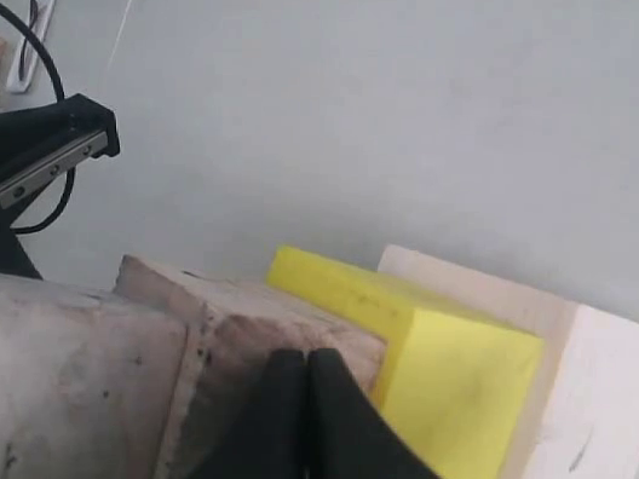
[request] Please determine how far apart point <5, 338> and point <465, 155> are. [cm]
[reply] approx. 25.8 cm
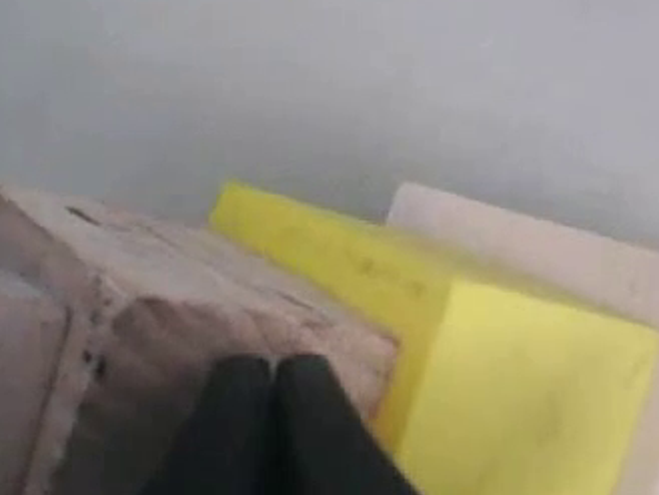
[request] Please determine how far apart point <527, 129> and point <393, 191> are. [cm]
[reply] approx. 5.4 cm
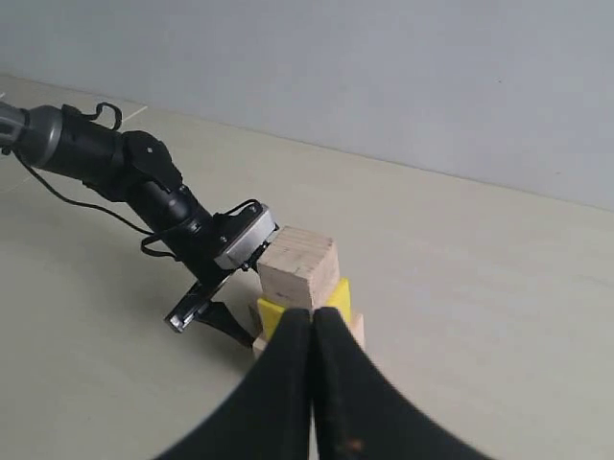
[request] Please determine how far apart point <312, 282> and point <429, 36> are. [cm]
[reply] approx. 40.9 cm
